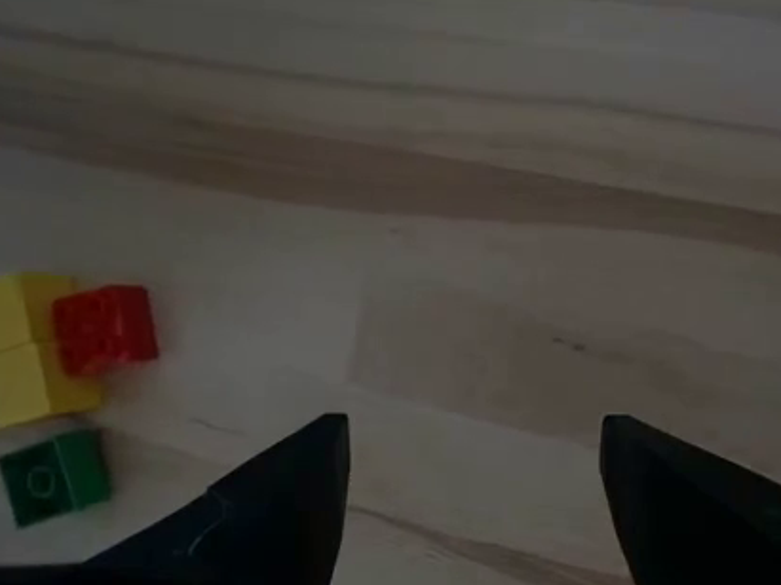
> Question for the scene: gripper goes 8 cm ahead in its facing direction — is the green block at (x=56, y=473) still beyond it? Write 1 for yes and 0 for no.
1
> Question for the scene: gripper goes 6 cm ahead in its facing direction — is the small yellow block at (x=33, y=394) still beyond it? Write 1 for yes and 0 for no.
1
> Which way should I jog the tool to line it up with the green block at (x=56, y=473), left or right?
left
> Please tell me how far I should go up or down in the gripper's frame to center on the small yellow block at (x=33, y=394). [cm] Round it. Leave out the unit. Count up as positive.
-5
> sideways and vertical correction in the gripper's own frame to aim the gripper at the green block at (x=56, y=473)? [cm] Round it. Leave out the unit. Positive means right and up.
[-16, -9]
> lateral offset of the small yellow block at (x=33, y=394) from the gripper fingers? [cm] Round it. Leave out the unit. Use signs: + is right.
-16
